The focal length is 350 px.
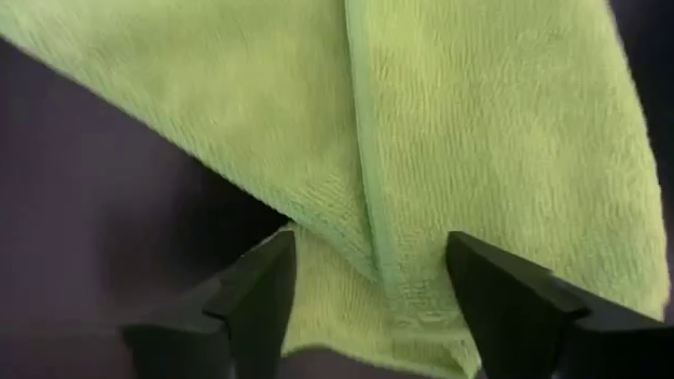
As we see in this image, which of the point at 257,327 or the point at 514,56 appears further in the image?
the point at 514,56

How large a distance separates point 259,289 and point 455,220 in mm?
66

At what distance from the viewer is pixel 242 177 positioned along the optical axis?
0.110m

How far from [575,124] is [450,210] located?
48 millimetres

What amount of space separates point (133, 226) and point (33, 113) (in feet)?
0.143

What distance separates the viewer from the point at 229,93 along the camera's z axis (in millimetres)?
111

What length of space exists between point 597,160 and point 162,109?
137 millimetres

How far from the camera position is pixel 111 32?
104 mm

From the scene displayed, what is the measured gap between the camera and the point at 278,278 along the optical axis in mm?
84

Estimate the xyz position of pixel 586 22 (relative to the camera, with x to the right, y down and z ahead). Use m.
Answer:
(0.077, -0.052, 0.106)

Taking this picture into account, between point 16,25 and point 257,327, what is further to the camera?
point 16,25

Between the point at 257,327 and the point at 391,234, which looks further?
the point at 391,234

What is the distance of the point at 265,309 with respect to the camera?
0.245 ft

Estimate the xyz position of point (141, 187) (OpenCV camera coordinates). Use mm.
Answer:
(-64, -1, 115)

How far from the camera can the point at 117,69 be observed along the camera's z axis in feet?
0.346

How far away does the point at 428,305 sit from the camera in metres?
0.110

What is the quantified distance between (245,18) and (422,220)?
8.5cm

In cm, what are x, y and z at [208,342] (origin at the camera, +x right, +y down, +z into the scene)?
(-1.9, 2.2, 5.1)

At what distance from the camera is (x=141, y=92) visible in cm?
10.7

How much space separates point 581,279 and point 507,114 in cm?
5.6

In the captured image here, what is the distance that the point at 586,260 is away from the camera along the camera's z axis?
0.350ft
